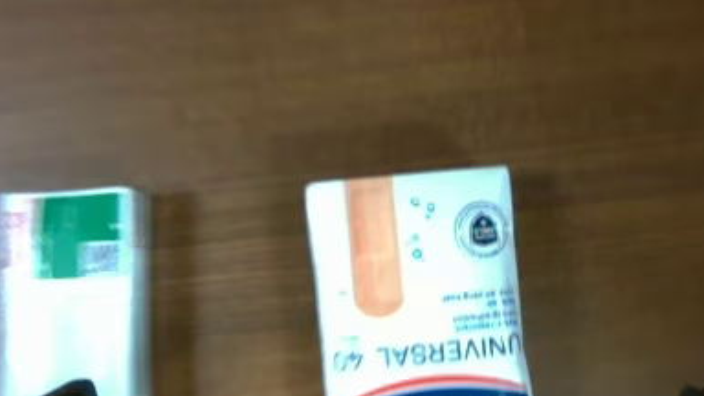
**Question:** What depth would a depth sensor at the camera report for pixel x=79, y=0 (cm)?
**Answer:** That's 30 cm.

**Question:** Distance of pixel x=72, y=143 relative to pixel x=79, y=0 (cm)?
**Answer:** 7 cm or so.

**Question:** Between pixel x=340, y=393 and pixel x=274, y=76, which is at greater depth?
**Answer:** Pixel x=274, y=76 is farther.

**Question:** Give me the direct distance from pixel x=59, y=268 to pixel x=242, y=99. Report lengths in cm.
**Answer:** About 11 cm, straight-line.

